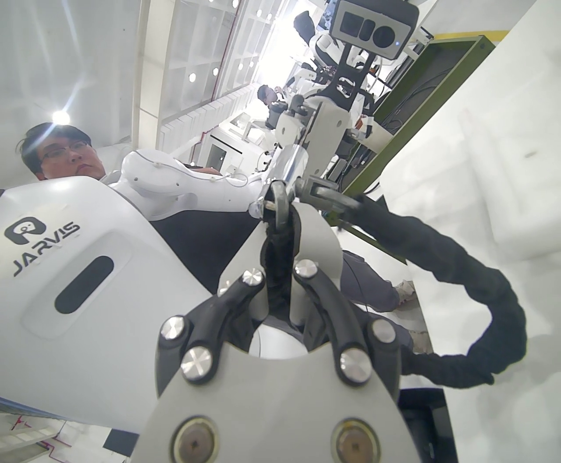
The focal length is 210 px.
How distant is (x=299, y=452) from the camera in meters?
0.042

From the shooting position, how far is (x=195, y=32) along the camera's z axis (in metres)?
4.147

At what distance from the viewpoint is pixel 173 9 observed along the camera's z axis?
311.4cm

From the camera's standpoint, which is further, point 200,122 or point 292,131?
point 200,122

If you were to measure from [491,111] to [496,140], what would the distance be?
7.6 cm

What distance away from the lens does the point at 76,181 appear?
0.275 meters

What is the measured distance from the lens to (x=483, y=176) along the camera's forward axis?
0.253 meters

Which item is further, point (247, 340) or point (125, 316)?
point (125, 316)

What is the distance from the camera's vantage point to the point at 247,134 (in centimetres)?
614.7

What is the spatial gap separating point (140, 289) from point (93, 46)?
448.3 centimetres

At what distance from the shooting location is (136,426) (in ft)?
0.786

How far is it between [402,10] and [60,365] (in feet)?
1.439

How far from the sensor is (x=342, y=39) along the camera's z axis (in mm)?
181

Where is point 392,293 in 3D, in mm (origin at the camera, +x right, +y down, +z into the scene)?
(578, 357, 1062)

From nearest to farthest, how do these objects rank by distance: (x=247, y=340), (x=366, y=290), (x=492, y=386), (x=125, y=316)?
(x=247, y=340), (x=492, y=386), (x=125, y=316), (x=366, y=290)

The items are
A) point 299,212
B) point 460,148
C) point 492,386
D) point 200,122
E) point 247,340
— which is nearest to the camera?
point 247,340

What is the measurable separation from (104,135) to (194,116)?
2.186m

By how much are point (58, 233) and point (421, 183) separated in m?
0.560

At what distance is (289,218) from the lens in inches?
4.57

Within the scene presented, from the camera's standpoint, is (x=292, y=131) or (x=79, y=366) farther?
(x=79, y=366)

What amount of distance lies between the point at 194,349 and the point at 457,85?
757mm

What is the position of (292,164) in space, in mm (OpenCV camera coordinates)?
(8, -38, 134)

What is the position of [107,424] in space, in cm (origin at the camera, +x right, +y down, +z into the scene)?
(-20.8, 24.1, 22.4)
